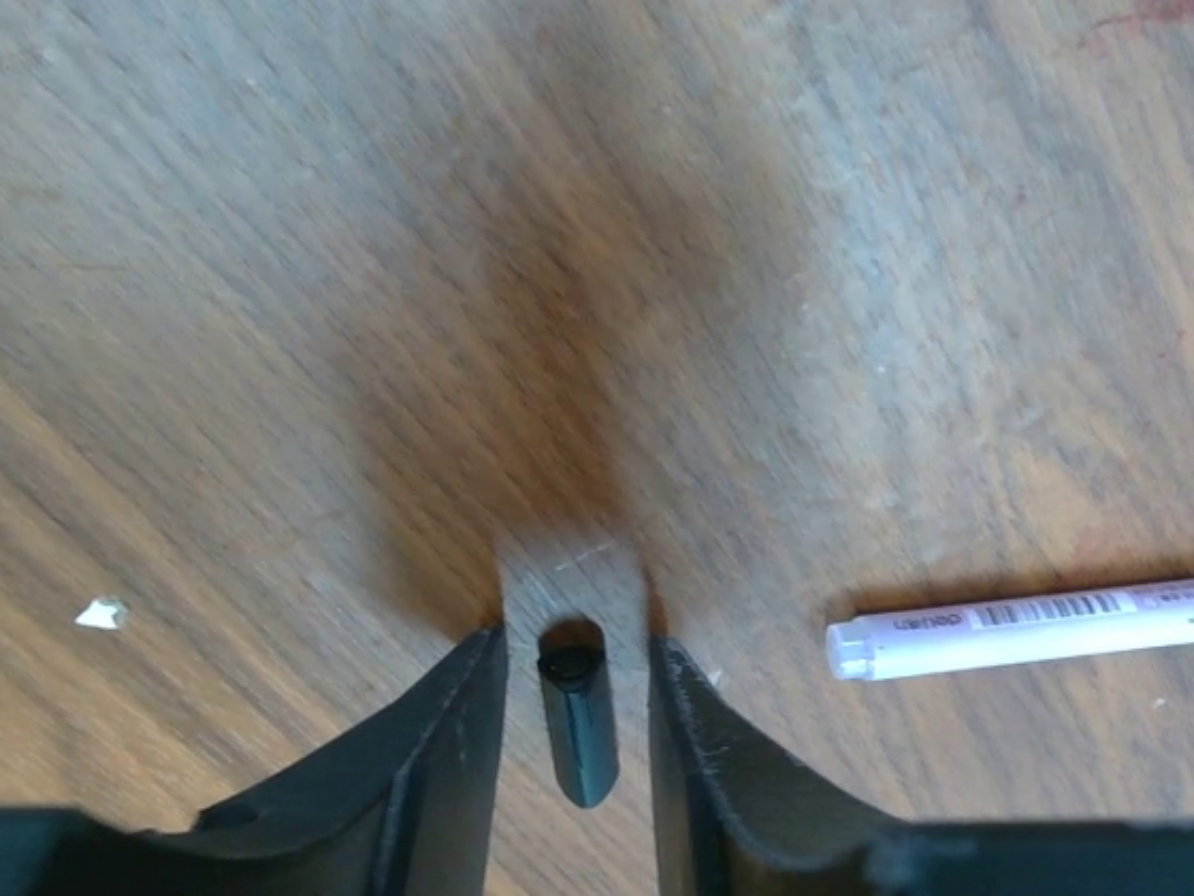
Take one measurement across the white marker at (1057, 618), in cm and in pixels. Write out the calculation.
Actual size ~ 1.1 cm
Edges: (1055, 596), (1062, 658)
Apparent size = sqrt((1062 - 1055)**2 + (658 - 596)**2) = 62 px
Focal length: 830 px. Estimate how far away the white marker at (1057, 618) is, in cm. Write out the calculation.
Depth = focal length * actual size / apparent size = 830 * 1.1 / 62 = 14.7 cm
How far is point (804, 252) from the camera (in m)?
0.115
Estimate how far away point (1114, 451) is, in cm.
13.3
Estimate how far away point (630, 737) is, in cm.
16.0
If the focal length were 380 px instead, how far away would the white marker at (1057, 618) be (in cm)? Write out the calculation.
Depth = focal length * actual size / apparent size = 380 * 1.1 / 62 = 6.7 cm
